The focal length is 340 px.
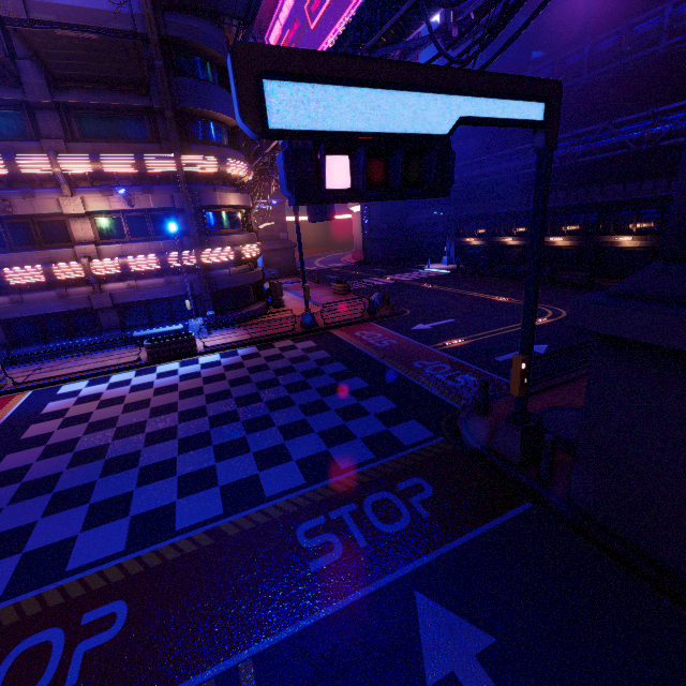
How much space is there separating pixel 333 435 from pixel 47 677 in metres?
6.47

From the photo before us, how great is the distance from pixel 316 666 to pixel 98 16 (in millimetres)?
24364

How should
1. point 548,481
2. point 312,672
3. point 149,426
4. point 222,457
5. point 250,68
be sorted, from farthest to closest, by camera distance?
point 149,426 → point 222,457 → point 548,481 → point 312,672 → point 250,68

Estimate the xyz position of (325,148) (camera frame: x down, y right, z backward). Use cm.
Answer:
(-236, -21, -416)

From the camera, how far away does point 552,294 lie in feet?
77.2

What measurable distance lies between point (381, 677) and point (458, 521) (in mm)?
2885

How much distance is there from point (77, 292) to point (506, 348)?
69.3 feet

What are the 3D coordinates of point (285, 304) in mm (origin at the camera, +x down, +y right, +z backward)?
(-2921, -4402, -26328)

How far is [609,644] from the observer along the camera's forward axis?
4.50 metres

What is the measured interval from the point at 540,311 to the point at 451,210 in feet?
79.8

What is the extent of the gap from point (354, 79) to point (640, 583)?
8.25 metres

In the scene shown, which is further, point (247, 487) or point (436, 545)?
point (247, 487)

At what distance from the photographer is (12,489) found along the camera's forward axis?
8.47 metres

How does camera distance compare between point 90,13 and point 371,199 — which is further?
point 90,13

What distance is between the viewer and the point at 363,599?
5.30 metres

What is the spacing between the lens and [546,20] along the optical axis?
3781 cm

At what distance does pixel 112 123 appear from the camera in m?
17.1

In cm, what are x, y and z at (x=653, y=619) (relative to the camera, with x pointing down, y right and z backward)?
(382, 429, -474)

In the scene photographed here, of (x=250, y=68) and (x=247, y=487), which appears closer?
(x=250, y=68)

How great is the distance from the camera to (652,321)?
444cm

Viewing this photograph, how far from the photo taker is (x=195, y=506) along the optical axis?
7.43m

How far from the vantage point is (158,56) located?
16578 mm

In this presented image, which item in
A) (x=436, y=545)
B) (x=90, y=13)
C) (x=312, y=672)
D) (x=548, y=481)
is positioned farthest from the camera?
(x=90, y=13)
